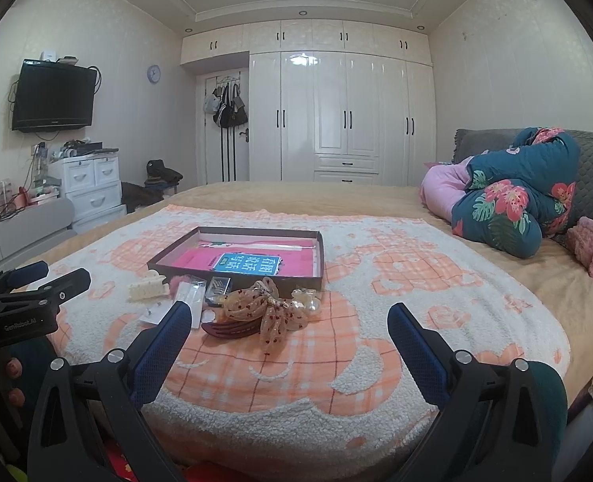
range to the spot at pixel column 295, row 160:
2807 millimeters.
depth order the spot at pixel column 304, row 140 vs the spot at pixel column 224, row 329 - farther:
The spot at pixel column 304, row 140.
depth at the spot at pixel column 334, row 255:
511 millimeters.
further back: the spot at pixel column 177, row 136 or the spot at pixel column 463, row 315:
The spot at pixel column 177, row 136.
camera-to-spot at pixel column 288, row 356 distance:
241 millimeters.
3D distance between the spot at pixel column 304, row 140 and the spot at pixel column 463, row 315:
2768 millimeters.
